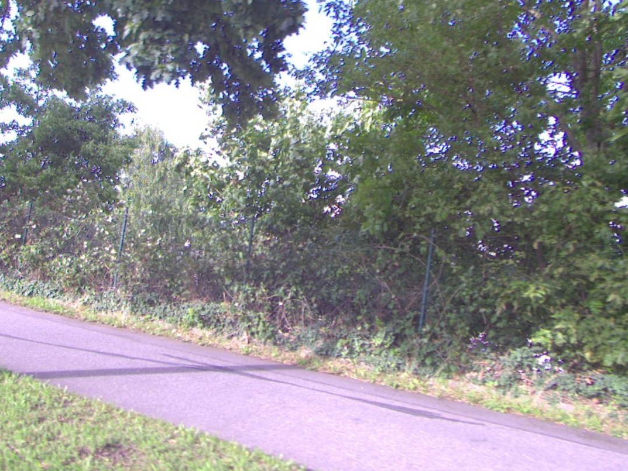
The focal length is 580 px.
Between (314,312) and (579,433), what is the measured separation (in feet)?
11.8

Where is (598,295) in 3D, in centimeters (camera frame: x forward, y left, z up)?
(668, -306, -65)

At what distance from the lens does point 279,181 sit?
11392 mm

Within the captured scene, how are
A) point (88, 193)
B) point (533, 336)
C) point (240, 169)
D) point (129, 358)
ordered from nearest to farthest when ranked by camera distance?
point (129, 358) < point (533, 336) < point (240, 169) < point (88, 193)

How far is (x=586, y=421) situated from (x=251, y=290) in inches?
176

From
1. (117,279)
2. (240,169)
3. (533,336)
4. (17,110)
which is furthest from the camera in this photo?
(17,110)

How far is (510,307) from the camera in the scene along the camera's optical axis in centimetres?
764

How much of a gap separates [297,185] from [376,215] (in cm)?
378

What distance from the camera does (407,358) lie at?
24.2 feet

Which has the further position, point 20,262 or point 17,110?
point 17,110

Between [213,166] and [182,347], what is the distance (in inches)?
169

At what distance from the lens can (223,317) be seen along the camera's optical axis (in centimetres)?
864

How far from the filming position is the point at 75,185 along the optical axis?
12991 mm

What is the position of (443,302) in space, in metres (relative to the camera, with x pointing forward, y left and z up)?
(7.76, -1.66, -0.85)

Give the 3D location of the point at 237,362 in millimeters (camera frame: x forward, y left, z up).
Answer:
(7291, 992, -1572)

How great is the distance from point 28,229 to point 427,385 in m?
8.15

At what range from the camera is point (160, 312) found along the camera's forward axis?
912 cm

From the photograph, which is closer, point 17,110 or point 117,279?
point 117,279

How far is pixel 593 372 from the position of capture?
22.2 feet

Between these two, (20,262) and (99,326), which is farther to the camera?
(20,262)

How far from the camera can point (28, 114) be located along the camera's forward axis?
13789 millimetres

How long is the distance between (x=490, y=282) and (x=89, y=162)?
986cm

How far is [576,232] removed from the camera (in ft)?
27.1
